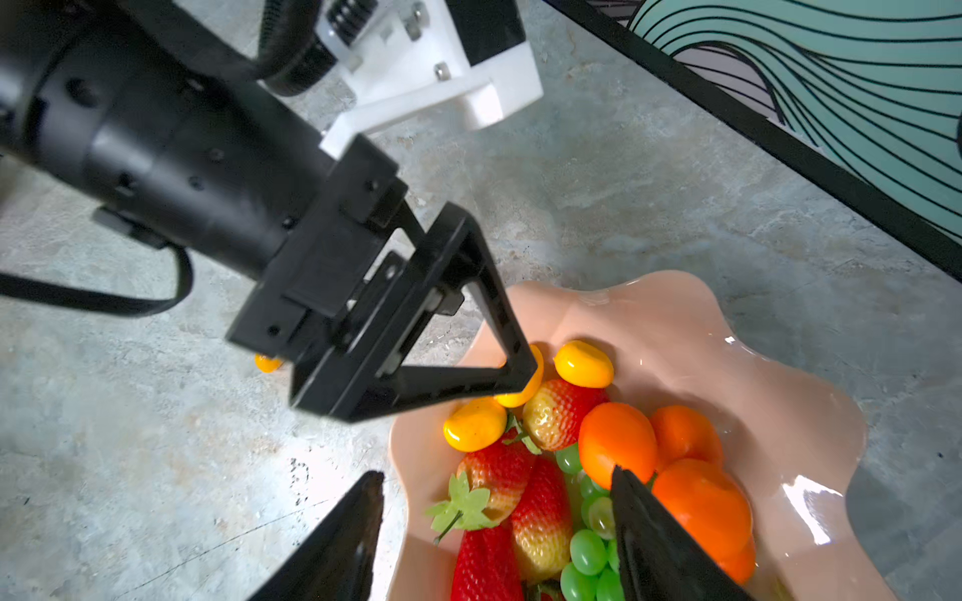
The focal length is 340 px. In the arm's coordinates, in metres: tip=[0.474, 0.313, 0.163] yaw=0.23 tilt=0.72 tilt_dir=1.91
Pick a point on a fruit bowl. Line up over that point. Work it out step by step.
Fruit bowl: pixel (789, 424)
Where the gripper would land: (507, 437)
Gap right in the image ≈ 0.148 m
Gap up in the image ≈ 0.009 m
Image right, in the arm's axes = (cos(yaw), sin(yaw)) = (cos(0.23), sin(0.23)) = (0.974, 0.228)
Image up, in the arm's axes = (-sin(yaw), cos(yaw)) = (-0.228, 0.974)
Move = gap right * image right + gap up * image up = 0.148 * (0.974, 0.228) + 0.009 * (-0.228, 0.974) = (0.142, 0.043) m
Goal = tip + move = (0.474, 0.313) + (0.142, 0.043) = (0.616, 0.356) m
Distance to move = sqrt(0.142^2 + 0.043^2) = 0.148 m
Lined up to begin with (within 0.02 m)? 0.148 >= 0.02, so no
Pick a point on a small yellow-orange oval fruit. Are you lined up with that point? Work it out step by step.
Small yellow-orange oval fruit: pixel (476, 424)
Where the gripper would land: (507, 437)
Gap right in the image ≈ -0.018 m
Gap up in the image ≈ 0.007 m
Image right, in the arm's axes = (cos(yaw), sin(yaw)) = (cos(0.23), sin(0.23)) = (0.974, 0.228)
Image up, in the arm's axes = (-sin(yaw), cos(yaw)) = (-0.228, 0.974)
Move = gap right * image right + gap up * image up = -0.018 * (0.974, 0.228) + 0.007 * (-0.228, 0.974) = (-0.019, 0.003) m
Goal = tip + move = (0.474, 0.313) + (-0.019, 0.003) = (0.455, 0.316) m
Distance to move = sqrt((-0.019)^2 + 0.003^2) = 0.019 m
Lined up (within 0.02 m)? 0.019 < 0.02, so yes
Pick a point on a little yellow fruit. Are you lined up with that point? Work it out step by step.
Little yellow fruit: pixel (582, 366)
Where the gripper would land: (507, 437)
Gap right in the image ≈ 0.045 m
Gap up in the image ≈ 0.039 m
Image right, in the arm's axes = (cos(yaw), sin(yaw)) = (cos(0.23), sin(0.23)) = (0.974, 0.228)
Image up, in the arm's axes = (-sin(yaw), cos(yaw)) = (-0.228, 0.974)
Move = gap right * image right + gap up * image up = 0.045 * (0.974, 0.228) + 0.039 * (-0.228, 0.974) = (0.035, 0.048) m
Goal = tip + move = (0.474, 0.313) + (0.035, 0.048) = (0.509, 0.361) m
Distance to move = sqrt(0.035^2 + 0.048^2) = 0.059 m
Lined up (within 0.02 m)? 0.059 >= 0.02, so no
